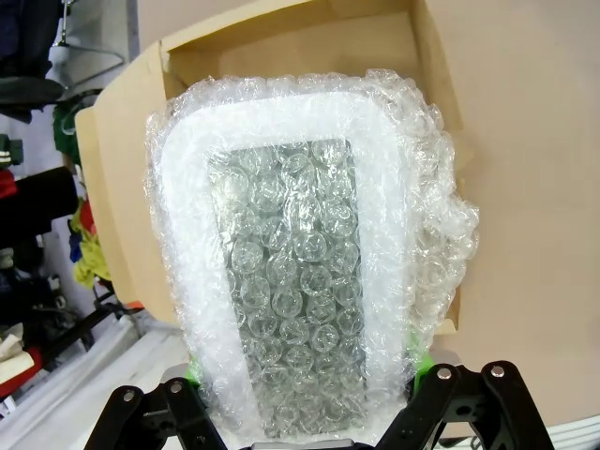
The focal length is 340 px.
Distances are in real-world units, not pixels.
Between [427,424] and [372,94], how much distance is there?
9.2 cm

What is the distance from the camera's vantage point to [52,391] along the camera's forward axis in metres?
1.113

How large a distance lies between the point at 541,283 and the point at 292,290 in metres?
0.287

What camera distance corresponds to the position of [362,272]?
96mm

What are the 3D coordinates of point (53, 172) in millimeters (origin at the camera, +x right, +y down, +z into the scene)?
(-1013, -235, 1115)

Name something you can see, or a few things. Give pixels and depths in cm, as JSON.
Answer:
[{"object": "wrapped clock", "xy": [292, 282], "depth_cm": 9.7}]

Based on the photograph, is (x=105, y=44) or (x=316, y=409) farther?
(x=105, y=44)

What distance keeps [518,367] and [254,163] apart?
361 millimetres

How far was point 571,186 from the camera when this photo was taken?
234 millimetres

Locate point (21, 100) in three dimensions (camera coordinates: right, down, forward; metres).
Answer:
(-1.224, -0.565, 1.034)

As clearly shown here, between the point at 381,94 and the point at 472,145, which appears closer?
the point at 381,94

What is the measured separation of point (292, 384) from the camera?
0.106m

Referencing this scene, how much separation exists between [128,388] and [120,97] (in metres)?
0.259

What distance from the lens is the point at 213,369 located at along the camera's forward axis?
0.103 metres

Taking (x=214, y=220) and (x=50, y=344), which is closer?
(x=214, y=220)

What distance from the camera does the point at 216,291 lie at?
96 mm

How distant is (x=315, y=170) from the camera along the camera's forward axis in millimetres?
89

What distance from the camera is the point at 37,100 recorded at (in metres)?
1.135
